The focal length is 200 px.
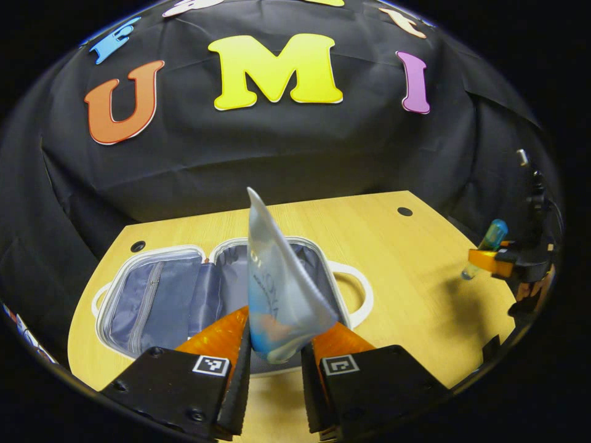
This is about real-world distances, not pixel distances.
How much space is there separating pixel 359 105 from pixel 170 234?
2.266 feet

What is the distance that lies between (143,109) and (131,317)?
0.562 m

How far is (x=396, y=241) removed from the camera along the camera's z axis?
45.7 cm

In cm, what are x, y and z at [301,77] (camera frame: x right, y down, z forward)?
(2.7, -42.1, 37.5)

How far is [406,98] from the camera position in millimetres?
433

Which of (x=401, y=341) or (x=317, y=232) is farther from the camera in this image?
(x=317, y=232)

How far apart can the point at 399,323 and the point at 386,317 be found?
3.1 cm

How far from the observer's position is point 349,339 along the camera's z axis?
0.091 meters

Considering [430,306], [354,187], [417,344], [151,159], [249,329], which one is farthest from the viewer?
[354,187]

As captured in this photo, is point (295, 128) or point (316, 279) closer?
point (316, 279)

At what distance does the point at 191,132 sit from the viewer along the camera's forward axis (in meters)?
0.406

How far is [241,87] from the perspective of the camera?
1.199ft

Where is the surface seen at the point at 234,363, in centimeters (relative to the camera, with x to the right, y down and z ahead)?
(-2.6, 7.6, 6.5)

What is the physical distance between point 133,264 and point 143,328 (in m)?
0.163

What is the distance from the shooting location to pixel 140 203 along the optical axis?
475mm

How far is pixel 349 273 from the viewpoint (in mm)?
337

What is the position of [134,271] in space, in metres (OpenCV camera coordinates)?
(-0.321, 0.114, 0.283)

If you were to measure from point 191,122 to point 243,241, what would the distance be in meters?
0.372

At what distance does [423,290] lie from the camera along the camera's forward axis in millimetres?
323

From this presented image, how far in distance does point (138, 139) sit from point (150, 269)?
1.319 feet

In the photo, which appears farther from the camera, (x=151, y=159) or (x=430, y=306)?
(x=151, y=159)

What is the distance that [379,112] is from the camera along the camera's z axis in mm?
466

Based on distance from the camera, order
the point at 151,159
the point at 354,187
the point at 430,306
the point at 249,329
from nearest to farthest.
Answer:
the point at 249,329
the point at 430,306
the point at 151,159
the point at 354,187
